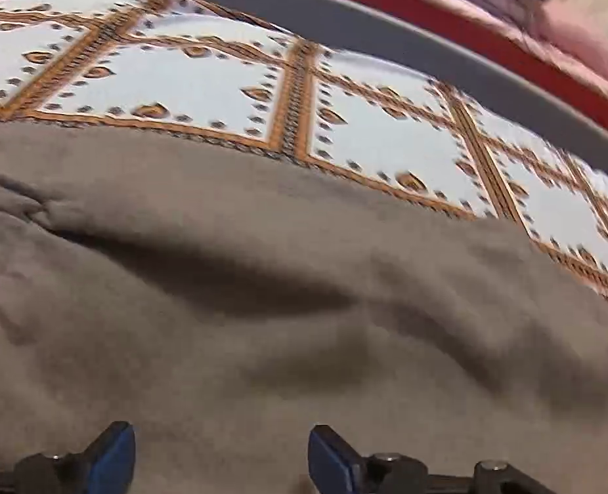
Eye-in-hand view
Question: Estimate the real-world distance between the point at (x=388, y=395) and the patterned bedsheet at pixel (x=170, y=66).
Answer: ~334 millimetres

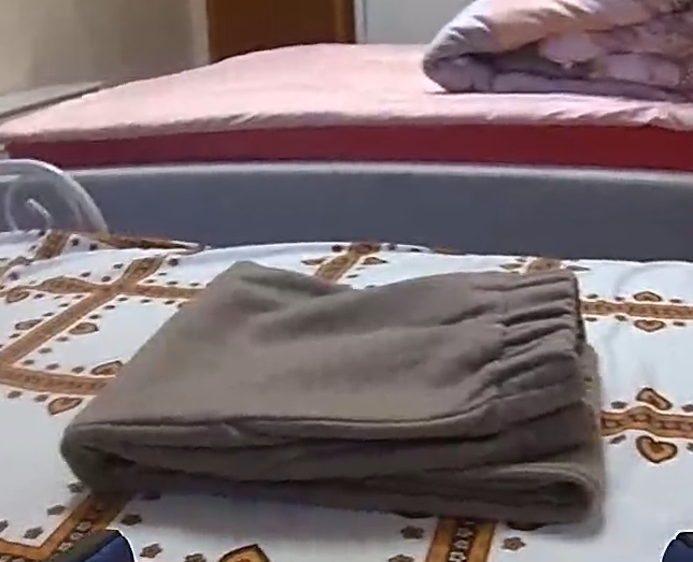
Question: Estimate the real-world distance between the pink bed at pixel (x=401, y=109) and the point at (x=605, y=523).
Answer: ~1105 millimetres

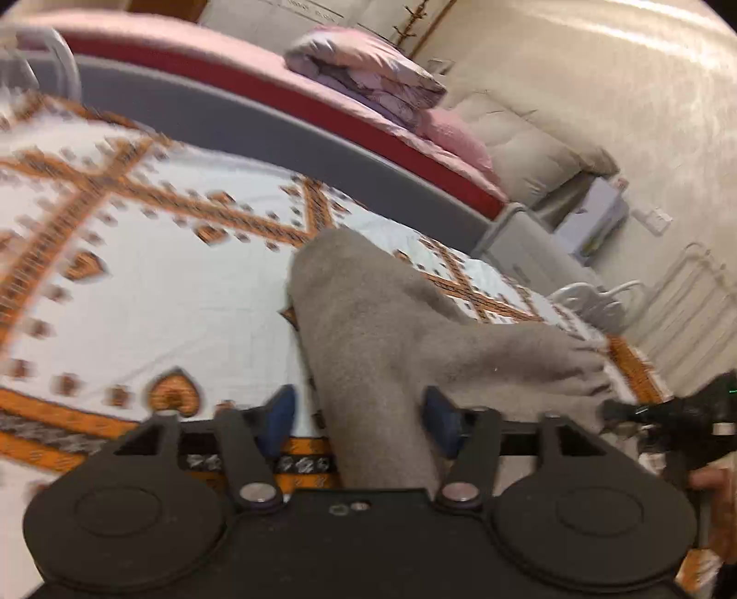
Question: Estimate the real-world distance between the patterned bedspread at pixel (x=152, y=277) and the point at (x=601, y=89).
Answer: ~2036 millimetres

